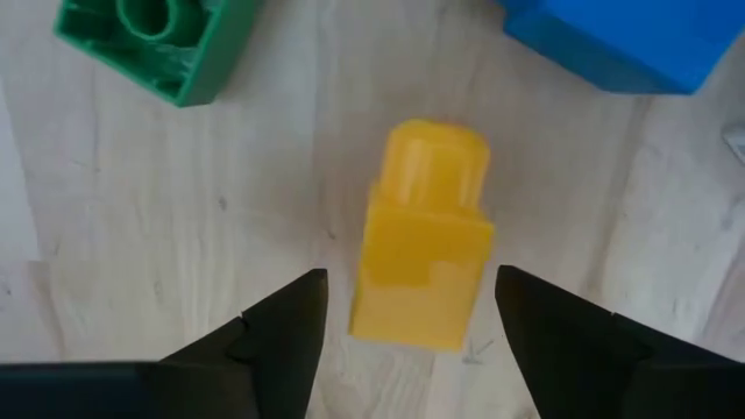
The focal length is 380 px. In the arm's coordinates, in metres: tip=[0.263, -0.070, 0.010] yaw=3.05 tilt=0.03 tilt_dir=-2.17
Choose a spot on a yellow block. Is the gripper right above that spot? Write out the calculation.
Yellow block: at (423, 239)
Going straight down, the gripper lands at: (410, 279)
Gap right in the picture ≈ 0.001 m
Gap up in the picture ≈ 0.018 m
Picture right, in the arm's axes = (cos(yaw), sin(yaw)) = (cos(3.05), sin(3.05)) = (-0.996, 0.091)
Picture up, in the arm's axes = (-sin(yaw), cos(yaw)) = (-0.091, -0.996)
Move = gap right × picture right + gap up × picture up = 0.001 × (-0.996, 0.091) + 0.018 × (-0.091, -0.996) = (-0.003, -0.018) m
Target = tip + move = (0.263, -0.070) + (-0.003, -0.018) = (0.260, -0.088) m
Distance to move = √((-0.003)² + (-0.018)²) = 0.018 m
Lined up (within 0.02 m)? 0.018 < 0.02, so yes
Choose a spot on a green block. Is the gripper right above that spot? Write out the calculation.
Green block: at (157, 41)
Going straight down, the gripper lands at: (410, 279)
Gap right in the picture ≈ -0.060 m
Gap up in the picture ≈ 0.063 m
Picture right, in the arm's axes = (cos(yaw), sin(yaw)) = (cos(3.05), sin(3.05)) = (-0.996, 0.091)
Picture up, in the arm's axes = (-sin(yaw), cos(yaw)) = (-0.091, -0.996)
Move = gap right × picture right + gap up × picture up = -0.060 × (-0.996, 0.091) + 0.063 × (-0.091, -0.996) = (0.054, -0.068) m
Target = tip + move = (0.263, -0.070) + (0.054, -0.068) = (0.317, -0.138) m
Distance to move = √(0.054² + (-0.068)²) = 0.087 m
Lined up (within 0.02 m)? 0.087 ≥ 0.02, so no
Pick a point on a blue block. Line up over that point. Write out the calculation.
Blue block: at (617, 41)
Going straight down, the gripper lands at: (410, 279)
Gap right in the picture ≈ 0.040 m
Gap up in the picture ≈ 0.062 m
Picture right, in the arm's axes = (cos(yaw), sin(yaw)) = (cos(3.05), sin(3.05)) = (-0.996, 0.091)
Picture up, in the arm's axes = (-sin(yaw), cos(yaw)) = (-0.091, -0.996)
Move = gap right × picture right + gap up × picture up = 0.040 × (-0.996, 0.091) + 0.062 × (-0.091, -0.996) = (-0.045, -0.058) m
Target = tip + move = (0.263, -0.070) + (-0.045, -0.058) = (0.218, -0.128) m
Distance to move = √((-0.045)² + (-0.058)²) = 0.073 m
Already lined up (within 0.02 m)? 0.073 ≥ 0.02, so no
